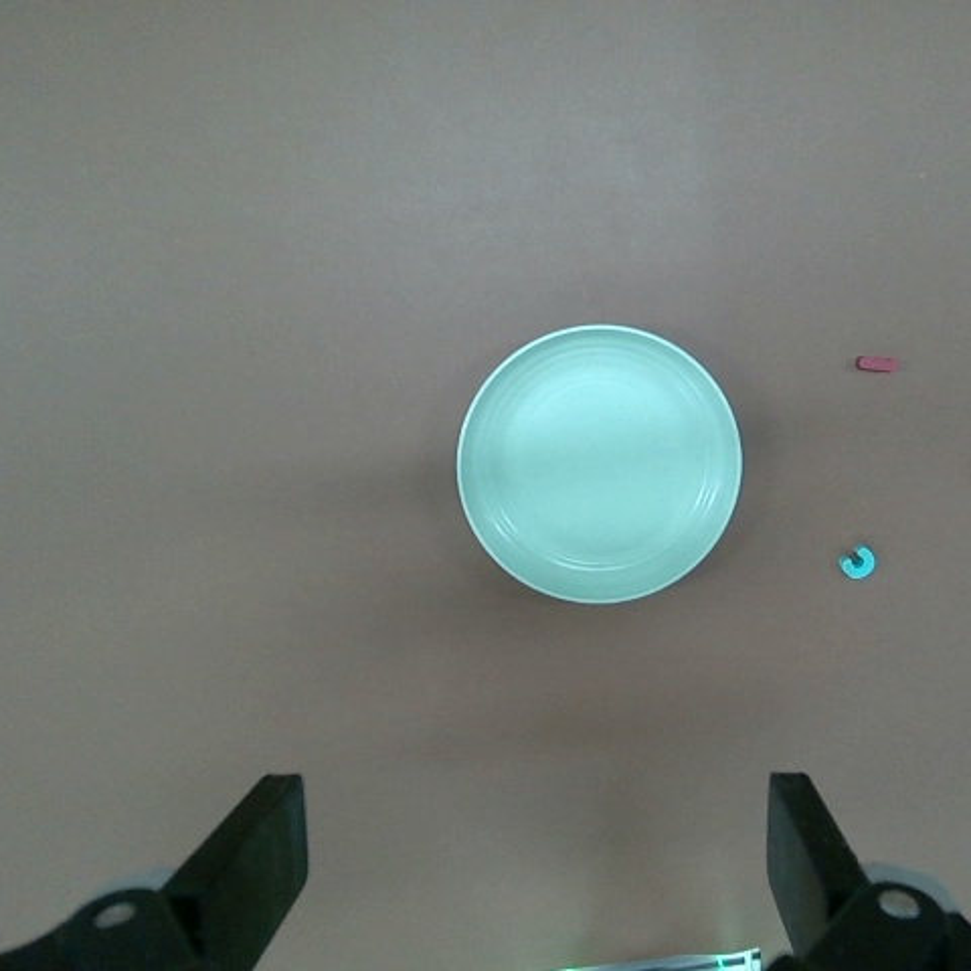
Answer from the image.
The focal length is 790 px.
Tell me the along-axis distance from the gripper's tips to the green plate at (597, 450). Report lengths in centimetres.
Approx. 40.8 centimetres
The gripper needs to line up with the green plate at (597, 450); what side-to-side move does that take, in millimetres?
Right: 16 millimetres
